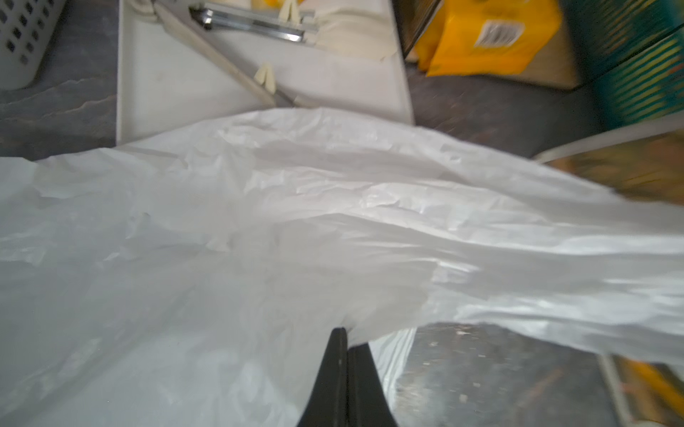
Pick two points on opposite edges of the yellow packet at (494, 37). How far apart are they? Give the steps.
True size ~ 14.3 cm
Edges: (420, 37), (551, 37)
Size in pixels = 551 - 420 = 131 px
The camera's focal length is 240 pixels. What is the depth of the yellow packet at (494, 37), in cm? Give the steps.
Distance = focal length * true size / size in pixels = 240 * 14.3 / 131 = 26.2 cm
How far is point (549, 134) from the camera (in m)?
0.34
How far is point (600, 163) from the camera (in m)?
0.27
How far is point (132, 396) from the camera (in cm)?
12.0
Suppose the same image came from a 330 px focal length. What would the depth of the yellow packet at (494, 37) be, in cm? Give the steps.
Distance = focal length * true size / size in pixels = 330 * 14.3 / 131 = 36.0 cm
